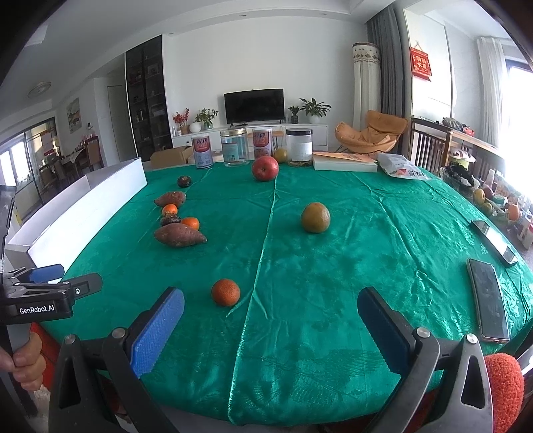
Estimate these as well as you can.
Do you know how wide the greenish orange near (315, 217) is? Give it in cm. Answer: 4.8 cm
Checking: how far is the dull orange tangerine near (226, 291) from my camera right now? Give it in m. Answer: 0.214 m
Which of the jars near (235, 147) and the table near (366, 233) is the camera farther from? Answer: the jars
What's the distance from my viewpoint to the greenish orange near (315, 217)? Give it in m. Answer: 0.317 m
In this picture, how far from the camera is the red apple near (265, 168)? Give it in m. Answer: 0.504 m
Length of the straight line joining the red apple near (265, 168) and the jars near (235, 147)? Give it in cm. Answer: 20.0 cm
